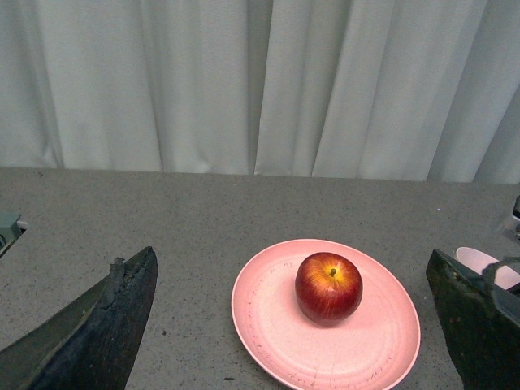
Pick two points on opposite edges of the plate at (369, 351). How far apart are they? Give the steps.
Physical size ≈ 22.2 cm
Edges: (232, 314), (416, 314)
Size in the image = 416 − 232 = 184 px
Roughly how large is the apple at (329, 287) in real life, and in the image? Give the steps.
Physical size ≈ 8.3 cm
Edges: (329, 253), (329, 325)
Size in the image = 325 − 253 = 72 px
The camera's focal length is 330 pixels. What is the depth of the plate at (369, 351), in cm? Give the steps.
Depth = focal length × physical size / size in the image = 330 × 22.2 / 184 = 39.8 cm
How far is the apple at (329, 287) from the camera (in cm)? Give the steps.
Depth = focal length × physical size / size in the image = 330 × 8.3 / 72 = 38.0 cm
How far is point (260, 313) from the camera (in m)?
0.404
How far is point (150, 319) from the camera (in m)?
0.392
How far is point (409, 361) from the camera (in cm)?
34.4
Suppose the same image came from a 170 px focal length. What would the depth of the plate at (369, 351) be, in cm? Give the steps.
Depth = focal length × physical size / size in the image = 170 × 22.2 / 184 = 20.5 cm
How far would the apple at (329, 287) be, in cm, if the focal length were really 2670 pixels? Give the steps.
Depth = focal length × physical size / size in the image = 2670 × 8.3 / 72 = 307.8 cm
